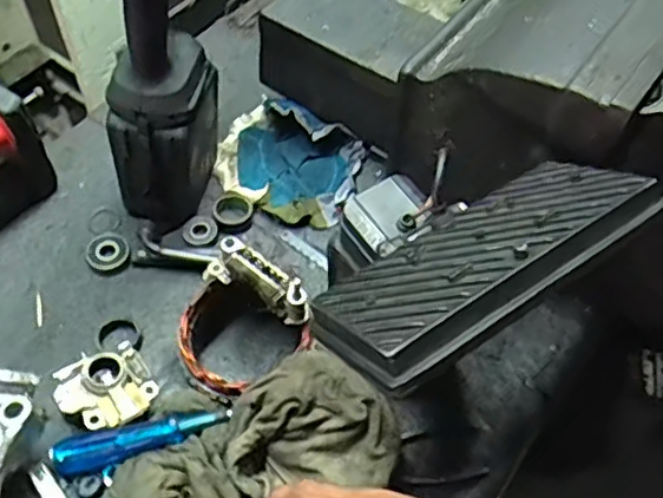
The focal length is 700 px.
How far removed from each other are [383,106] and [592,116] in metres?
0.226

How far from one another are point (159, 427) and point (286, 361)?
0.113 meters

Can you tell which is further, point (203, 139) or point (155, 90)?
point (203, 139)

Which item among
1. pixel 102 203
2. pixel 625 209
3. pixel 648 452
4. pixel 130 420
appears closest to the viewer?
pixel 625 209

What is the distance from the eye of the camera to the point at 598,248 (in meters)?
0.416

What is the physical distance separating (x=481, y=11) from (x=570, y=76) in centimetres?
19.3

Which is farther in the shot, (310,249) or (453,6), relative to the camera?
(453,6)

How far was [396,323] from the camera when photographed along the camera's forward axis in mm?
384

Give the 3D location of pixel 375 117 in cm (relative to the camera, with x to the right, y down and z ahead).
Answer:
(4.3, -12.8, 68.3)

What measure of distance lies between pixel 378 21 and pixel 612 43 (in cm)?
25.6

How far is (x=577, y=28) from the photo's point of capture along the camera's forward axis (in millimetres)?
524

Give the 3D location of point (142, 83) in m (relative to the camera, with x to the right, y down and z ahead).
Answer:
(-0.160, -0.140, 0.593)

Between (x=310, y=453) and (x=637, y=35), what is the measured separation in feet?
1.292

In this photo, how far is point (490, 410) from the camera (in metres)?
0.624

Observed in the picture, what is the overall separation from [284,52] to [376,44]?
100mm

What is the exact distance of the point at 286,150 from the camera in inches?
30.77

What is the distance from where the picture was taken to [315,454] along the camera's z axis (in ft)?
1.790

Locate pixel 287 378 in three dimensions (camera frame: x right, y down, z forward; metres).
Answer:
(-0.034, 0.098, 0.534)

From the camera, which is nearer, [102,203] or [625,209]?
[625,209]

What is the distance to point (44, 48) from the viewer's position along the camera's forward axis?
1218mm

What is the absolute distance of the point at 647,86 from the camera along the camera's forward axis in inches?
18.45

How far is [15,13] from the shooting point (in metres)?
1.151

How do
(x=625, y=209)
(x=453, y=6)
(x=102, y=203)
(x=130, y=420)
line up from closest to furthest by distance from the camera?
(x=625, y=209) → (x=130, y=420) → (x=102, y=203) → (x=453, y=6)
